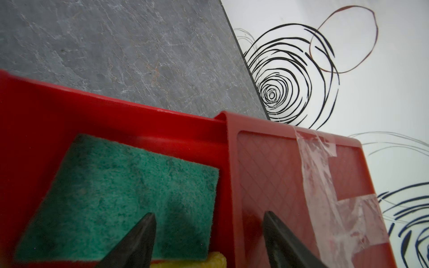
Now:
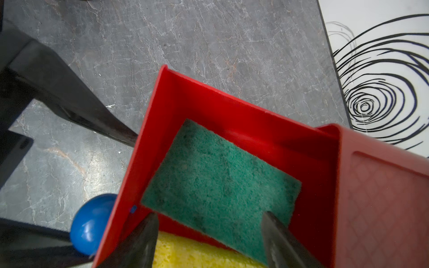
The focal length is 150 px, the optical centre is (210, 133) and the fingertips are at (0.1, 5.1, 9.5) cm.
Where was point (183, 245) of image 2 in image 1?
out of view
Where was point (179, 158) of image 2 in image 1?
[71, 183]
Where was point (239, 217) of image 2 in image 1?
[162, 224]
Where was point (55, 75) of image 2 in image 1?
out of view
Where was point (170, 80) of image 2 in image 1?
[20, 90]
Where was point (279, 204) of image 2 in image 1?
[202, 195]
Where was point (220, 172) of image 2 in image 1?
[132, 183]
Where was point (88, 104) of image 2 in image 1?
out of view
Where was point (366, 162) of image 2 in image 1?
[253, 138]
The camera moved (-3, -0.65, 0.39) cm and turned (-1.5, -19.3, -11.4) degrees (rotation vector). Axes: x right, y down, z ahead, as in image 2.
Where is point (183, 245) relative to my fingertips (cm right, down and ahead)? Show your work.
In image 1: out of view, so can't triangulate
Depth ~ 10.5 cm
Right of the camera ~ -1.9 cm
Down from the camera ~ 7.4 cm
From the fingertips = (right, down, depth) - fingertips = (-1.9, 7.4, 10.5) - (0.1, 5.1, 9.5) = (-2.0, 2.3, 1.0) cm
Would closing now pinch that exact spot? no
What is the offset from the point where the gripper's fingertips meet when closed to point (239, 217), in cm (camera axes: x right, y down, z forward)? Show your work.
In image 1: (162, 224)
Lens distortion: small
Without the rotation = (162, 224) rotated by (1.5, 19.3, 11.4) degrees = (199, 208)
Disparity in x = 199 - 239 = -40 px
Pixels from centre = 199 - 210 = -11 px
Depth = (focal length * move right - pixels from centre * move ahead) / disparity = (150 * (-3) - (-11) * 0.39) / (-40) = (-450 - (-4.29)) / (-40) = -445.71 / (-40) = 11.1 cm
Right of the camera ~ 2.2 cm
Down from the camera ~ 5.8 cm
From the fingertips = (right, down, depth) - fingertips = (2.2, 5.8, 11.1) - (0.1, 5.1, 9.5) = (2.1, 0.7, 1.6) cm
Would closing now pinch that exact spot? maybe
